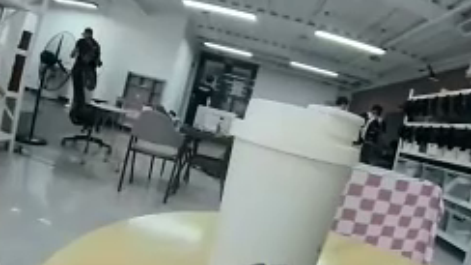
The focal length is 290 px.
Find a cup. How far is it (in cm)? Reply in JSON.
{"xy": [286, 186], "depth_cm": 16.3}
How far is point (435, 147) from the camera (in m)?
3.43
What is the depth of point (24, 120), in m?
3.01
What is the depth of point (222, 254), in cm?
18.0
